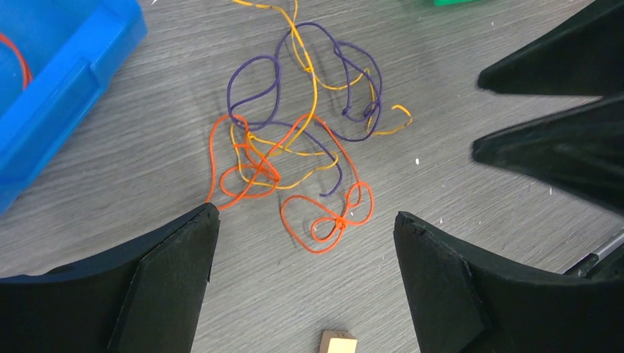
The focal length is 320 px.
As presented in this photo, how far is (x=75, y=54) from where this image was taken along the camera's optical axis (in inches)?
5.99

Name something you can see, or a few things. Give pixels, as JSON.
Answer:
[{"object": "cables", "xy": [268, 170]}]

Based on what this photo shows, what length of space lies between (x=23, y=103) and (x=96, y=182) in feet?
0.223

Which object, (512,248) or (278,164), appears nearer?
(278,164)

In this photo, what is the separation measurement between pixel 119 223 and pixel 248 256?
0.290 feet

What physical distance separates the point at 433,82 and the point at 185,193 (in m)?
0.238

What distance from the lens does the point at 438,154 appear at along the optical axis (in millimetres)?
299

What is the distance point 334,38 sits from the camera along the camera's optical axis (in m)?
0.262

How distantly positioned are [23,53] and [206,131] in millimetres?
111

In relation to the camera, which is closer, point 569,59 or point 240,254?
point 569,59

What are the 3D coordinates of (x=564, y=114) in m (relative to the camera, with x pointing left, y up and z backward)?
(-0.106, 0.026, -0.132)

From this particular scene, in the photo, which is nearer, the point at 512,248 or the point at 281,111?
the point at 281,111

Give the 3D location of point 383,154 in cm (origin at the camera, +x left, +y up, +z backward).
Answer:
(-6.2, 2.0, -27.8)

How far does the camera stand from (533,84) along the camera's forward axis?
0.590 feet

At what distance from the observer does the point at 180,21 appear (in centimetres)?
22.0

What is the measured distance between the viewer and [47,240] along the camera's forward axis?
0.193 m

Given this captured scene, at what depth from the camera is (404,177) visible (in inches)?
11.22

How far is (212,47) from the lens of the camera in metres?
0.228
